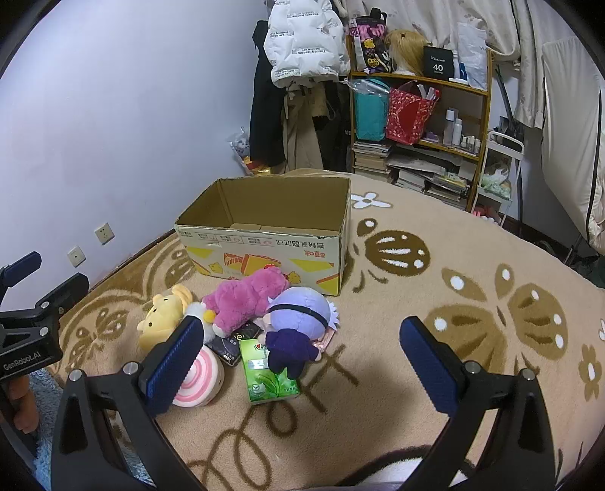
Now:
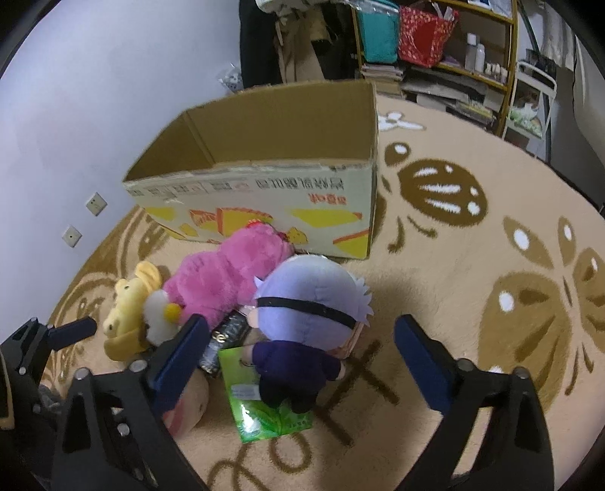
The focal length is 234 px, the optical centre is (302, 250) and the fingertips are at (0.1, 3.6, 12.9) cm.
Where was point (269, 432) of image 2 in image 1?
[270, 393]
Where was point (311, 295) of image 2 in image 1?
[303, 303]
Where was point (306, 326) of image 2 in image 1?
[299, 320]
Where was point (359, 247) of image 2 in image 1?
[332, 286]
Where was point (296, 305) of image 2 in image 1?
[294, 308]
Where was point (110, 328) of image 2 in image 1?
[149, 326]
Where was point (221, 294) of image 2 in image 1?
[246, 305]
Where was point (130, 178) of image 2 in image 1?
[181, 222]
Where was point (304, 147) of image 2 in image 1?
[301, 220]
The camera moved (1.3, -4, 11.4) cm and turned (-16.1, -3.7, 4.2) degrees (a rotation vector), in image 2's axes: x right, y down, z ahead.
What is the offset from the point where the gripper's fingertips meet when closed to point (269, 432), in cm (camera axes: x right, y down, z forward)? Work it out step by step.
Match in image 1: (270, 393)
Lens distortion: too large to triangulate
Depth ≈ 12.3 cm
Right of the camera ≈ -2.3 cm
Down from the camera ≈ 12.5 cm
From the fingertips = (right, down, depth) - fingertips = (-2.3, 12.5, 12.3) - (0.1, 3.6, 12.9) = (-2.4, 8.9, -0.6) cm
Would closing now pinch that exact spot? no
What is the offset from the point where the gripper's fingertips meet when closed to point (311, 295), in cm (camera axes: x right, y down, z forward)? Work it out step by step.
Match in image 1: (303, 303)
Lens distortion: small
With the camera's turn undone = (303, 303) rotated by (16.1, 3.7, -4.2) degrees = (319, 236)
Parallax in y = 236 - 295 = -59 px
Pixels from centre = 236 - 250 = -14 px
Depth = (focal length × move down - pixels from centre × move ahead) / parallax = (234 × (-4) - (-14) × 11.4) / (-59) = (-936 - (-159.6)) / (-59) = -776.4 / (-59) = 13.2 cm
Right of the camera = (x - centre x) × depth / focal length = (311 - 302) × 13.2 / 234 = 0.5 cm
Down from the camera = (y - centre y) × depth / focal length = (295 - 250) × 13.2 / 234 = 2.5 cm
From the fingertips = (right, down, depth) - fingertips = (0.5, 2.5, 13.2) - (0.1, 3.6, 12.9) = (0.4, -1.1, 0.3) cm
Would closing now pinch that exact spot? maybe
